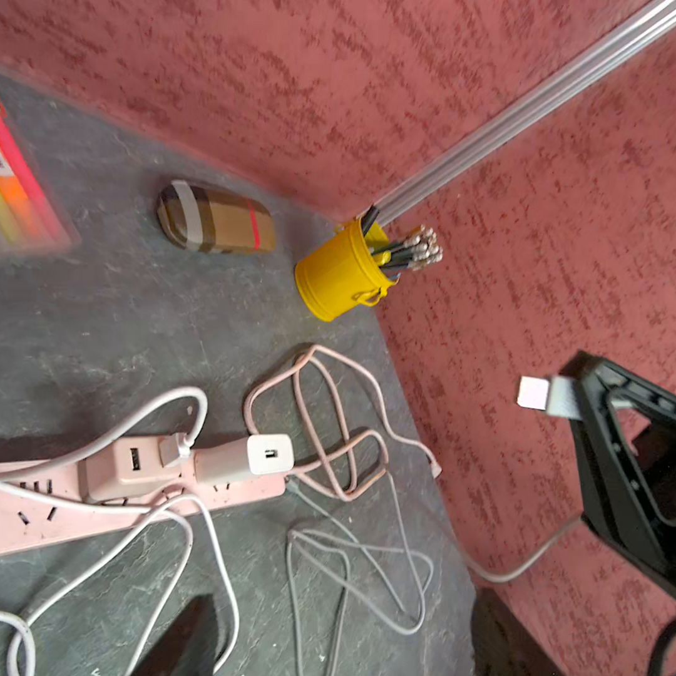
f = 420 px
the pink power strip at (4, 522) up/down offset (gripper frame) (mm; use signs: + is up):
-77
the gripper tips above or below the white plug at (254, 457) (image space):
below
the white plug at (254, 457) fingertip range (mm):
209
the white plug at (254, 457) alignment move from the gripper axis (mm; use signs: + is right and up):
-62, -95
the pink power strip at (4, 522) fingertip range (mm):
218
